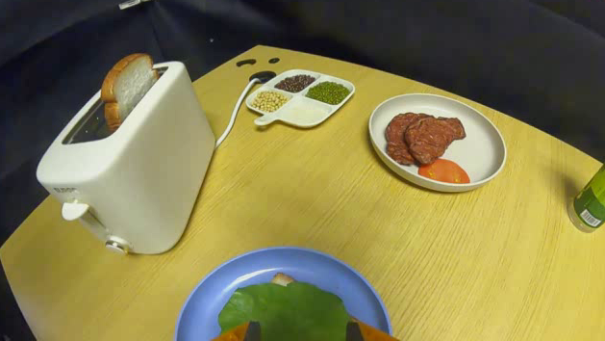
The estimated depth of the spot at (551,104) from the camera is 0.430 m.
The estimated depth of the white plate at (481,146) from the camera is 0.411 m.
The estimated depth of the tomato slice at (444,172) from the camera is 0.379 m.
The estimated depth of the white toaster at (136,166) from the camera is 0.274 m.
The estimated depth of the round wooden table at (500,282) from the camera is 0.274 m.
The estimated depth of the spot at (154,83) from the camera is 0.323 m.
